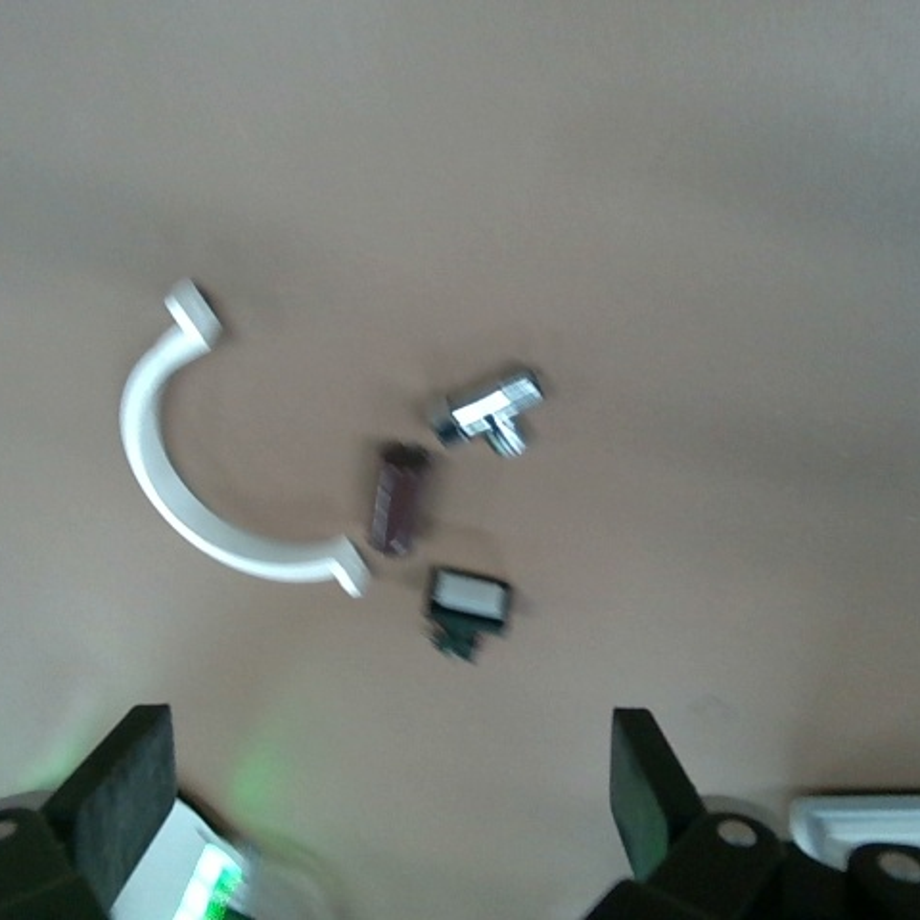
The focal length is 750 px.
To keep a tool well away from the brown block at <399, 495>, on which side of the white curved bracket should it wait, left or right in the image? left
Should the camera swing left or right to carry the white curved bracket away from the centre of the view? right
